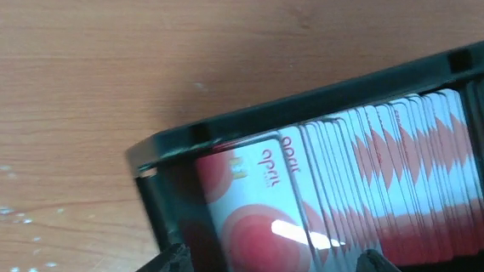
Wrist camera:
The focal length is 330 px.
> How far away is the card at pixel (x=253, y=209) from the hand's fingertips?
approx. 8.5 cm
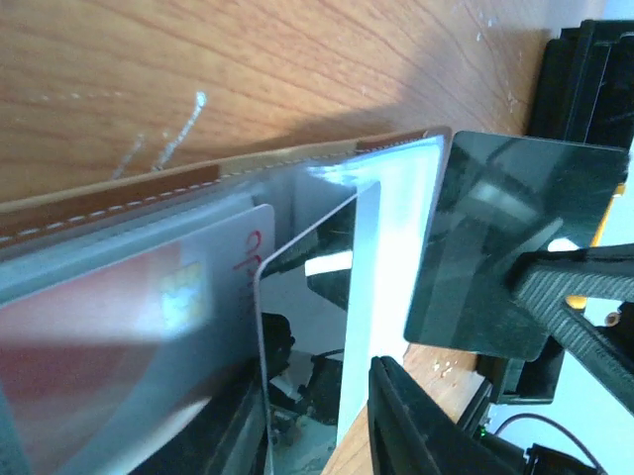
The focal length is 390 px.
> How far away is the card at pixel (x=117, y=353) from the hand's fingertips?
approx. 4.9 cm
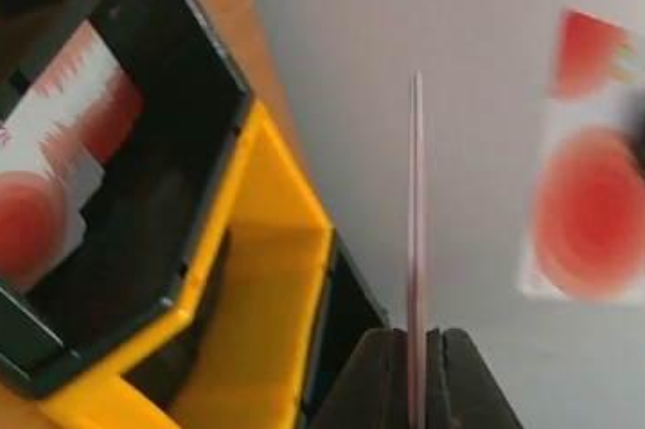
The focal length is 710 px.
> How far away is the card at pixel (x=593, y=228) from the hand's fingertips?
approx. 13.0 cm
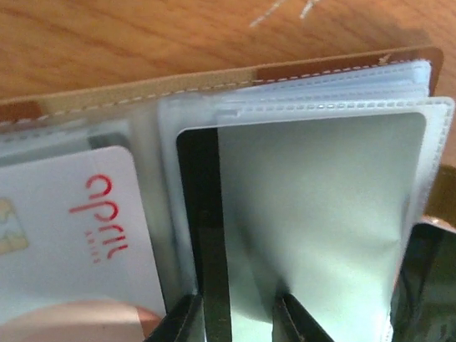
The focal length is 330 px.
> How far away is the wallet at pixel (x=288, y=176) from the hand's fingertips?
approx. 4.5 cm
